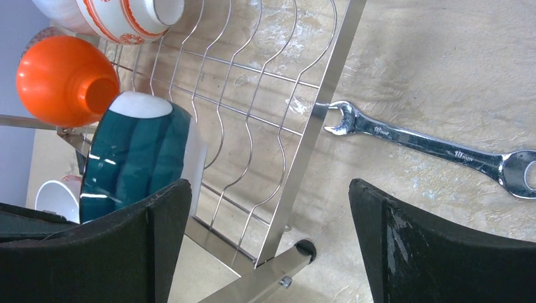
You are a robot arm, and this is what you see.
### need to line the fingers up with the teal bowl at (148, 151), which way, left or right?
left

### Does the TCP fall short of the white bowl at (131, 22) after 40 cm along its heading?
no

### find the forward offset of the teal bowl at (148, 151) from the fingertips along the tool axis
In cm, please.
about 2 cm

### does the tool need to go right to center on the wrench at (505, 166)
yes

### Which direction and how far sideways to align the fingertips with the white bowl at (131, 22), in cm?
14 cm left

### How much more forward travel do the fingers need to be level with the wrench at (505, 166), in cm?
about 3 cm

